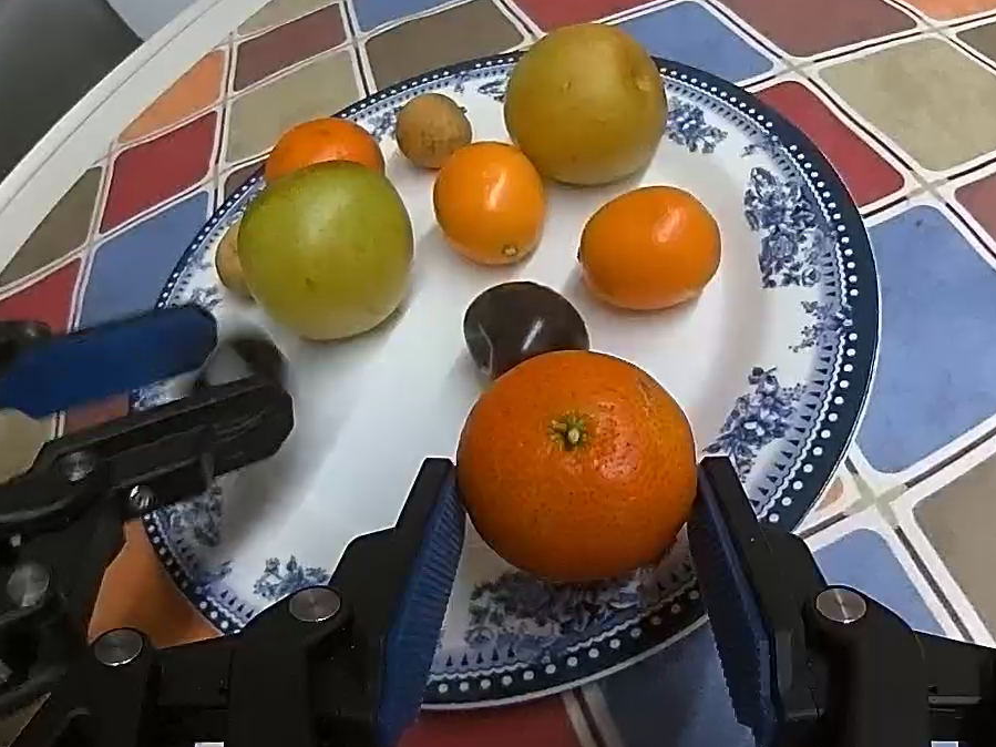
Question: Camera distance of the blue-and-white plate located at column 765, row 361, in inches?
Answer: Roughly 6.0 in from the viewpoint.

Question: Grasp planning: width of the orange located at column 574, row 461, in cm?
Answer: Around 3.9 cm across.

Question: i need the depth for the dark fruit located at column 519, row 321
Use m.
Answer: The depth is 0.153 m.

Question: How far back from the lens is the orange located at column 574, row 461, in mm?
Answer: 100 mm from the camera.

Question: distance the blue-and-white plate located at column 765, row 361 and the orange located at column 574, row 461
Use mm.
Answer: It comes to 69 mm.

